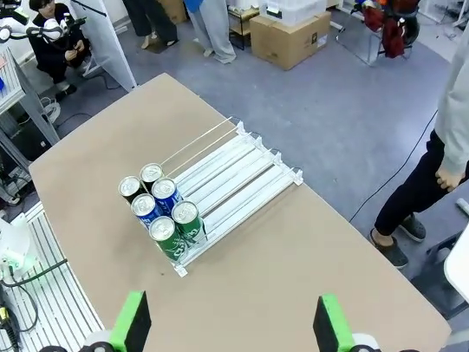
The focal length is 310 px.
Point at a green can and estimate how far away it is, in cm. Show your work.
Position in the image: (164, 232)
Endpoints: (159, 246), (178, 230)
Apparent size = sqrt((178 - 159)^2 + (246 - 230)^2) = 25 px
True size ≈ 4.8 cm
Depth = focal length * true size / apparent size = 310 * 4.8 / 25 = 59.5 cm
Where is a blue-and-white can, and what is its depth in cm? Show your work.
Position in the image: (166, 193)
Endpoints: (157, 201), (177, 191)
Apparent size = sqrt((177 - 157)^2 + (201 - 191)^2) = 22 px
True size ≈ 4.6 cm
Depth = focal length * true size / apparent size = 310 * 4.6 / 22 = 64.8 cm
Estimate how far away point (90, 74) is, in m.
2.51
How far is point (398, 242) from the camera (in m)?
1.57
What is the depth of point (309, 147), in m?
1.92
